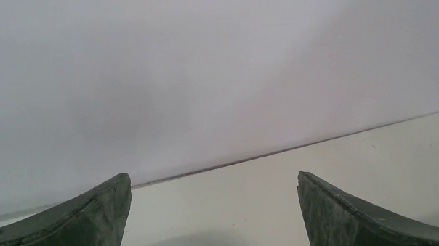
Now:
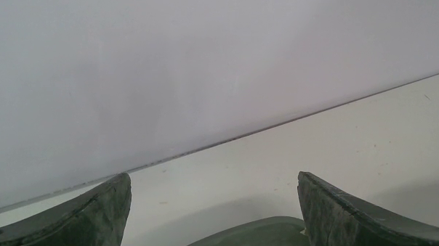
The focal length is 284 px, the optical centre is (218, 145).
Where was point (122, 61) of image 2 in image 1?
[99, 100]
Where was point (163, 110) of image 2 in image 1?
[134, 144]
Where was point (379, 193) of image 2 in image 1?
hidden
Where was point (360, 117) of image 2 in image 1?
[315, 161]
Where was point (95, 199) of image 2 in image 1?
on the gripper
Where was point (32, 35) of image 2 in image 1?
[13, 73]
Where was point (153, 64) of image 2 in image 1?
[129, 104]
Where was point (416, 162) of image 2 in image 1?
hidden
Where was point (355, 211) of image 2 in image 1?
on the gripper
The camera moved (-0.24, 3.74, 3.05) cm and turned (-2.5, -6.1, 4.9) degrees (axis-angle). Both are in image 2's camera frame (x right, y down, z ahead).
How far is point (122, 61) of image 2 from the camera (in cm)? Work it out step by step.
In image 1: (99, 100)
Lens distortion: small
Corrected for the turn = (99, 100) rotated by (2.5, 6.1, -4.9) degrees = (129, 98)
Disparity in y = 98 - 61 = 37 px
Pixels from centre = 98 - 145 = -47 px
Depth = (focal length · move down - pixels from centre · move ahead) / disparity = (284 · 3.74 - (-47) · 3.05) / 37 = (1062.16 - (-143.35)) / 37 = 1205.51 / 37 = 32.6 cm
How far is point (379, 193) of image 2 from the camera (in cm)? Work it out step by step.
In image 1: hidden, so can't triangulate
Estimated depth ≈ 40.4 cm
